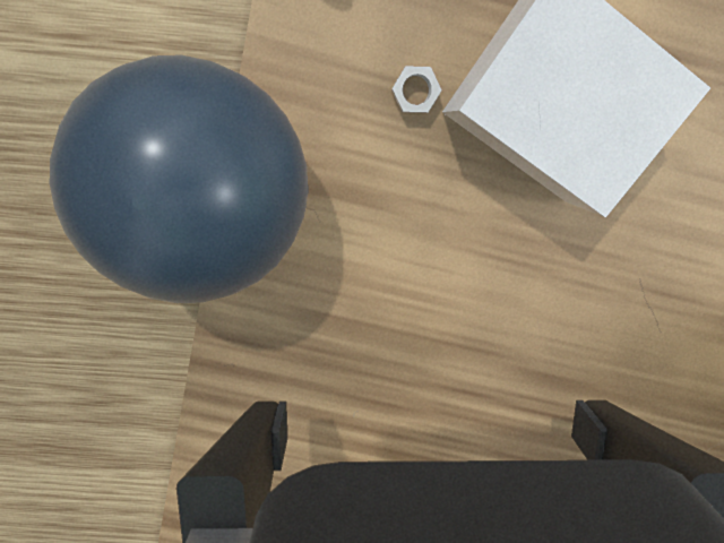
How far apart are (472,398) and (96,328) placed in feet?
0.456

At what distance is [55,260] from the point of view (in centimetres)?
17.7

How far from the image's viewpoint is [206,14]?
15.5 cm

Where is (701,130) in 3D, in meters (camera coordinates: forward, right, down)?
(0.164, 0.109, -0.045)

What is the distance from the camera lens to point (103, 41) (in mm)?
157

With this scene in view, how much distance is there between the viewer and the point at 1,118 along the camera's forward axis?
16.3cm

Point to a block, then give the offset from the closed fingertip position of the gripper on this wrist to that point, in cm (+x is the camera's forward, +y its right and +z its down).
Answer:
[576, 98], offset (-1.1, 3.7, -8.6)

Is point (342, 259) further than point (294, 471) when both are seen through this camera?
No

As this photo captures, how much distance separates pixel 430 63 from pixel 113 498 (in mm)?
201

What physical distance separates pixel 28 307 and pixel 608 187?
0.193 metres

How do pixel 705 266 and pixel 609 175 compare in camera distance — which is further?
pixel 705 266

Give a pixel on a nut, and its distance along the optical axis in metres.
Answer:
[430, 82], 0.153 metres

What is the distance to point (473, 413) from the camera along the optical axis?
0.193 metres

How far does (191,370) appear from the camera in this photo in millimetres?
187

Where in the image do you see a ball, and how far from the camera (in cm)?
(178, 179), 10.6 cm

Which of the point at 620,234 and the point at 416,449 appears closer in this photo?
the point at 620,234

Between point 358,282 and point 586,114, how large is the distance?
0.284ft

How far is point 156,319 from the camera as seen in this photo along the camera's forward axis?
0.183m

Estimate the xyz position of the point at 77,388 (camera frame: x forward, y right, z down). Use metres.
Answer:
(0.191, -0.106, 0.044)

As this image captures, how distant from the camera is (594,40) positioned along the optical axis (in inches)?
5.12
